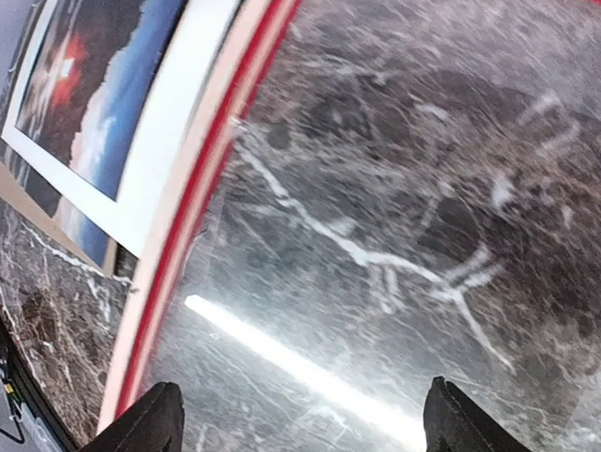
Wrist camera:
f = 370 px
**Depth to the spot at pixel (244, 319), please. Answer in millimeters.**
204

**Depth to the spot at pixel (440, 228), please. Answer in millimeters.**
155

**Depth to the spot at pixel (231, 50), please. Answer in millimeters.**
191

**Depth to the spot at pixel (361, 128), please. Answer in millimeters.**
173

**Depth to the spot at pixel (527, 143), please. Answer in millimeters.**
136

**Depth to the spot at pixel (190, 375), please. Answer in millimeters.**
226

